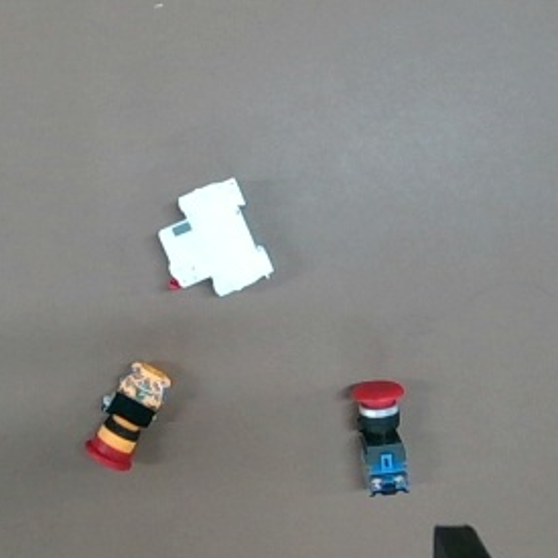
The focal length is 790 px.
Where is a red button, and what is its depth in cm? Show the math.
Pixel: (382, 433)
Opposite edges: (376, 380), (387, 493)
Size in pixels = sqrt((387 - 376)^2 + (493 - 380)^2) = 114 px
Real size ≈ 8.2 cm
Depth = focal length * real size / size in pixels = 790 * 8.2 / 114 = 56.8 cm
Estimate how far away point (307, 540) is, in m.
0.61
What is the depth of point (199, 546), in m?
0.61
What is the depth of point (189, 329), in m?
0.60
